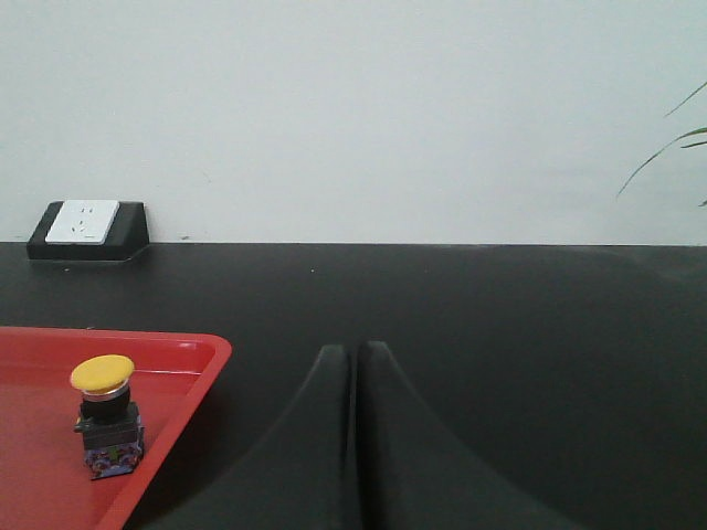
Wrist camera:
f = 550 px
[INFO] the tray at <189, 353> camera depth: 499 mm
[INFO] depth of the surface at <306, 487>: 67 mm
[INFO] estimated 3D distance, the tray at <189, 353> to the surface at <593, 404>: 352 mm
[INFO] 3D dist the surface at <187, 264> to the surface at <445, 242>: 399 mm
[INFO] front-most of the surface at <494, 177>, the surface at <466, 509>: The surface at <466, 509>
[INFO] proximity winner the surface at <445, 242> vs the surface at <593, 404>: The surface at <593, 404>
